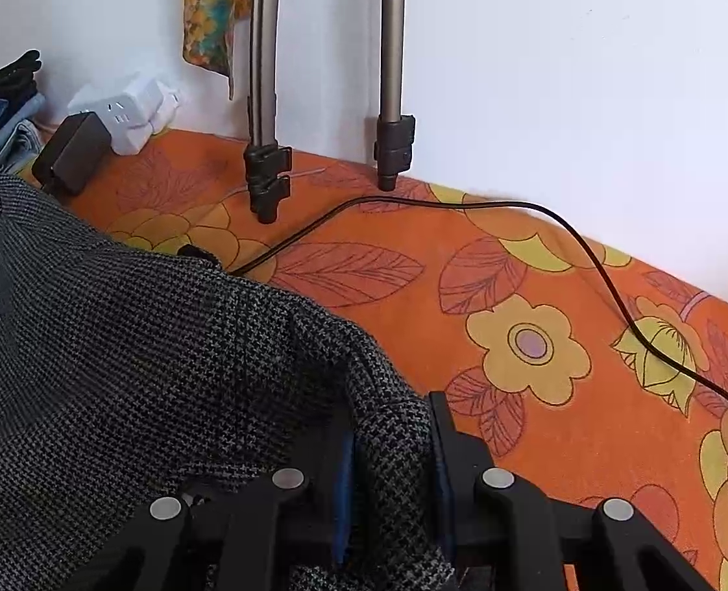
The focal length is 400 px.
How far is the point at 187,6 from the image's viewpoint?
7.87 inches

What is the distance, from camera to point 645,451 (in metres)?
0.148

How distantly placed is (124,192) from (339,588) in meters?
0.293

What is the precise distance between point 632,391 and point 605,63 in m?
0.185

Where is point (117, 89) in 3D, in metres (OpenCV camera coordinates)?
(-0.195, -0.162, 0.241)

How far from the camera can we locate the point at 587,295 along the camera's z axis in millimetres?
214

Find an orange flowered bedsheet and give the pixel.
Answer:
(547, 294)

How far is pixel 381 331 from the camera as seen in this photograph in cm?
18.8

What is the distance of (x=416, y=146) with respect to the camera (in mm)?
261

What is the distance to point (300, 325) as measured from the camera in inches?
4.91

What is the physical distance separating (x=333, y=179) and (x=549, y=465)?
0.730 ft

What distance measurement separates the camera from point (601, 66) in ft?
0.572

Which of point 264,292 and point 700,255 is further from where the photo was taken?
point 700,255

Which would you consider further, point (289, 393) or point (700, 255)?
point (700, 255)

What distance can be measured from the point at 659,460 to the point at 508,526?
0.485ft

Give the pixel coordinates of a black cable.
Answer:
[608, 281]

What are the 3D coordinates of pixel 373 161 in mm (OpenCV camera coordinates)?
(6, -99, 285)

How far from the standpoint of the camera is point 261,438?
0.111m

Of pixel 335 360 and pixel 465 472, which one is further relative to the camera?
pixel 335 360
